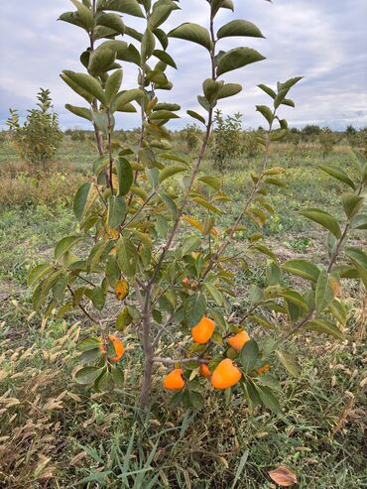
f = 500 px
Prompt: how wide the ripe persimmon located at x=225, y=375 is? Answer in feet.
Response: 0.2 feet.

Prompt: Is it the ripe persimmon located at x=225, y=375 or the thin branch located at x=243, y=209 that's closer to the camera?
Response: The ripe persimmon.

